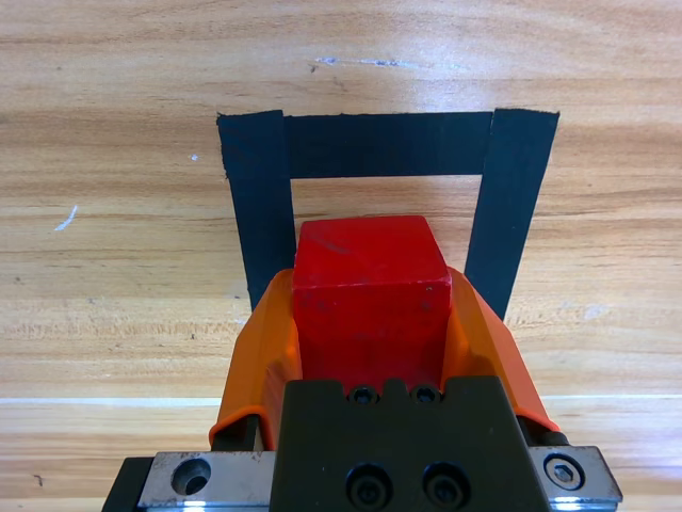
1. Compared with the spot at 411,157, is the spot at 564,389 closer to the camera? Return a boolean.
false
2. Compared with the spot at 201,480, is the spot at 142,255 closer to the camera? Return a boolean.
false
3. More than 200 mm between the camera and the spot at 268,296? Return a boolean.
false
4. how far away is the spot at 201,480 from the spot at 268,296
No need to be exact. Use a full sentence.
The distance of the spot at 268,296 from the spot at 201,480 is about 54 mm.
